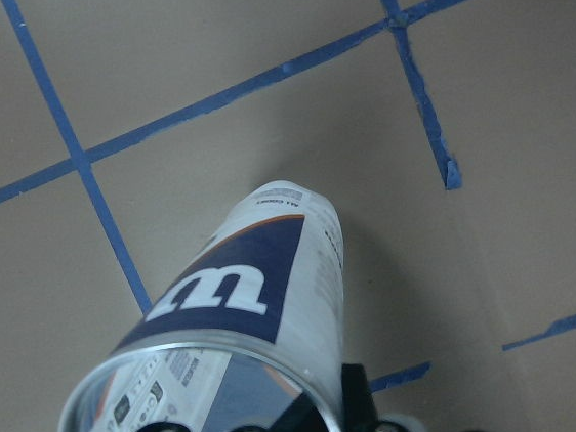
<question>What distance is point 348,111 from the camera at? I need it in centimetres.</question>
<answer>Approximately 32.4 cm.</answer>
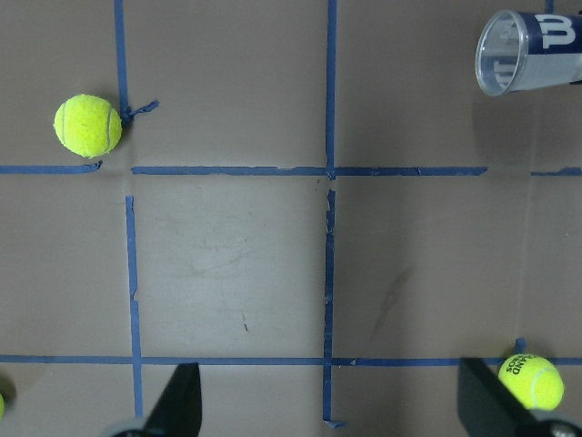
<question>What distance is point 262,322 from the camera at? I need it in centimetres.</question>
<answer>Approximately 52.6 cm.</answer>
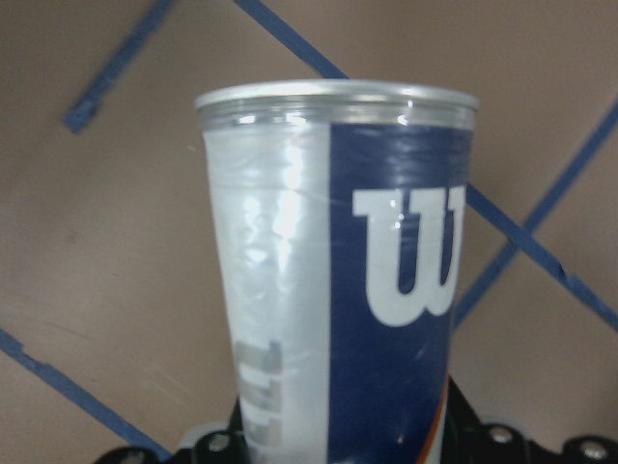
<question>What distance is point 134,254 from the camera at? I need it in centimetres.</question>
<answer>Approximately 26.0 cm.</answer>
